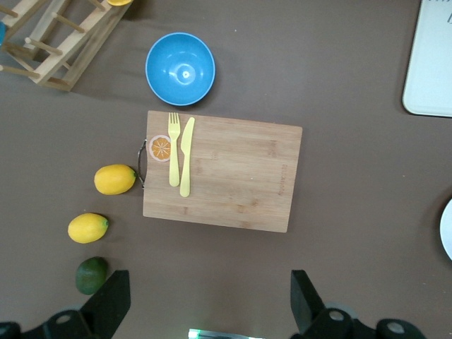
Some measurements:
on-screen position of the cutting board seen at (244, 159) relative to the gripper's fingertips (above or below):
above
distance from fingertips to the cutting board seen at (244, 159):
17.2 inches
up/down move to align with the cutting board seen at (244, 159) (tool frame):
up 2.1 inches
